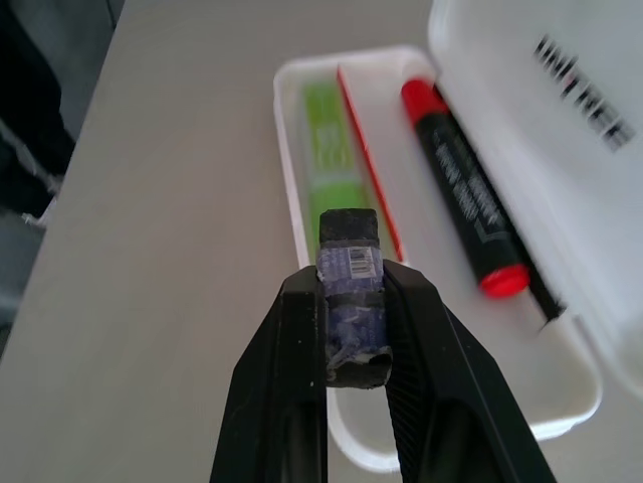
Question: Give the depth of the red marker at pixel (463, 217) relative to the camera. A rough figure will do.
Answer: 16 cm

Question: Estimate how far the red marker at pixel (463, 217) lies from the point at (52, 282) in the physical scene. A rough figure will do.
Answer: 18 cm

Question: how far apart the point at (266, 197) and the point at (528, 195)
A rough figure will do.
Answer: 12 cm

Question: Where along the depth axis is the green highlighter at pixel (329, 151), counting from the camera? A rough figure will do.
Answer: 19 cm

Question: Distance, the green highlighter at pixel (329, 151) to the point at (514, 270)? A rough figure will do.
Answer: 10 cm

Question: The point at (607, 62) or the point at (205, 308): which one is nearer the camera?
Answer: the point at (607, 62)

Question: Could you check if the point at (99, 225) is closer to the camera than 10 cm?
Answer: no

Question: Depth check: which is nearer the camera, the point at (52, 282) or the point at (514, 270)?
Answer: the point at (514, 270)

